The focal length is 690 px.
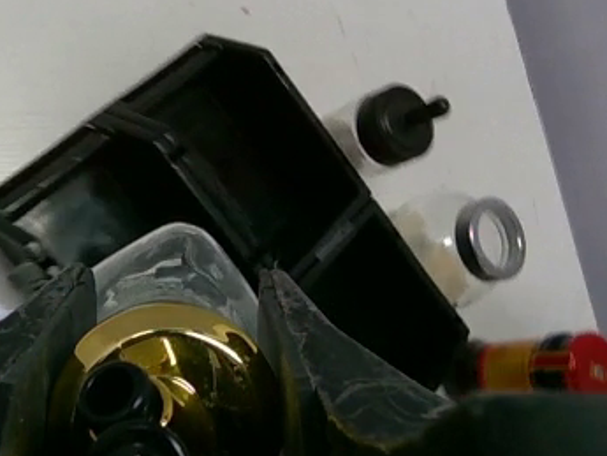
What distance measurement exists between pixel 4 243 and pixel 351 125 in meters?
0.277

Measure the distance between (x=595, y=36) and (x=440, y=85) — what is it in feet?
0.748

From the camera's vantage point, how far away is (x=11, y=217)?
41.2 centimetres

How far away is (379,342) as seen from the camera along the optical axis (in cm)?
63.0

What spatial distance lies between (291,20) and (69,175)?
0.292 m

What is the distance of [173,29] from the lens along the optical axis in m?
0.561

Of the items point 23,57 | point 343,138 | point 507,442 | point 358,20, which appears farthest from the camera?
point 358,20

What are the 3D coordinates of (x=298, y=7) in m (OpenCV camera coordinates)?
(-0.006, -0.208, 0.653)

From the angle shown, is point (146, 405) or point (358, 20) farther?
point (358, 20)

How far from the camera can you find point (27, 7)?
48.6 centimetres

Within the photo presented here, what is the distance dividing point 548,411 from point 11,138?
0.483 metres

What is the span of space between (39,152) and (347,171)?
0.760ft

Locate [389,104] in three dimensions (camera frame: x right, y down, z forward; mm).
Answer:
(64, -94, 537)

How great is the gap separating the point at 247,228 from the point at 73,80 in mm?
175

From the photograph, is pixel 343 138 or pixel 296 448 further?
pixel 343 138

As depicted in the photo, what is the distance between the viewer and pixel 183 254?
17.2 centimetres

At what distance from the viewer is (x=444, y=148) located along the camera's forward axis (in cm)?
74.0

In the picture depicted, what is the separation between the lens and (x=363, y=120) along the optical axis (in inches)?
21.15

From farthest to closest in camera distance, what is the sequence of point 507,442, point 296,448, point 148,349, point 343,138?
1. point 343,138
2. point 148,349
3. point 296,448
4. point 507,442

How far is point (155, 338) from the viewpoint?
11.3cm

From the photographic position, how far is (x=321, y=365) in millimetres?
93

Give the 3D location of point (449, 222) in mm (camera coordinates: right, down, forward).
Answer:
(118, -5, 593)

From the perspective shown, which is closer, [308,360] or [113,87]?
[308,360]
